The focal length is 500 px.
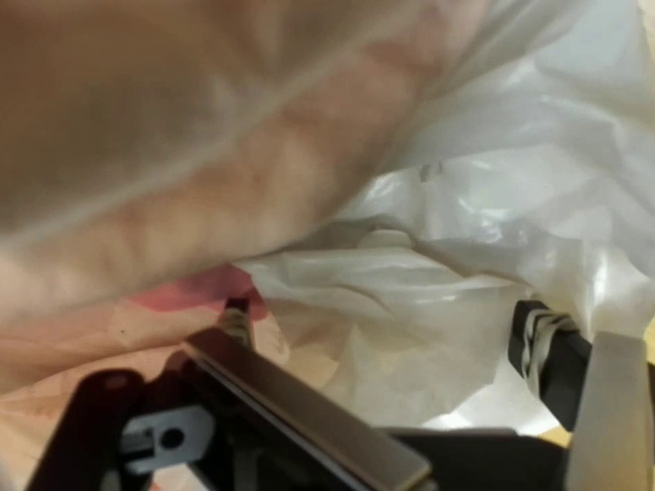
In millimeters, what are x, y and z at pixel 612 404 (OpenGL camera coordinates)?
(54, -30, -99)

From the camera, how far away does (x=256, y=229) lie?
14.5 cm

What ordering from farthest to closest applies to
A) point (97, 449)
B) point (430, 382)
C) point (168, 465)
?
point (430, 382) > point (168, 465) > point (97, 449)

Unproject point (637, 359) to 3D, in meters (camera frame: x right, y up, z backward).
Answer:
(0.070, -0.026, -0.119)

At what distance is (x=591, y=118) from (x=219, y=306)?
0.387 ft

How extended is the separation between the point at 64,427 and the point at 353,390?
0.098 meters

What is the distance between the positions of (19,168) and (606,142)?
15.9 centimetres

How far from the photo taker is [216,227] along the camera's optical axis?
14.2 centimetres

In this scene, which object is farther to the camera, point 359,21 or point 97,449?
point 359,21

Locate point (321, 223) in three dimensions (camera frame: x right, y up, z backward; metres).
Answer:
(-0.002, 0.007, -0.150)

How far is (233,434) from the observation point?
0.311ft

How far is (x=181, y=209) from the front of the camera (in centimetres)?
14.0

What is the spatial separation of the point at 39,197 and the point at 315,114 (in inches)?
3.11

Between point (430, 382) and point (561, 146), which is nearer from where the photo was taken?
point (561, 146)

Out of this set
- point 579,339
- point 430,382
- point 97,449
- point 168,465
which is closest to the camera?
point 97,449

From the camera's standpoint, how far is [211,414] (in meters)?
0.101

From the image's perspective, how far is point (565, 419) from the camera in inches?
5.49

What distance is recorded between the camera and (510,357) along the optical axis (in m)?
0.171

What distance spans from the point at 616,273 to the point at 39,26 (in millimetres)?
174

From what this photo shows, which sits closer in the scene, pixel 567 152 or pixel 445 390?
pixel 567 152

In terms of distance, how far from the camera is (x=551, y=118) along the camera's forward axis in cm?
14.0

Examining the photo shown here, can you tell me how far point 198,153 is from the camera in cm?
13.5
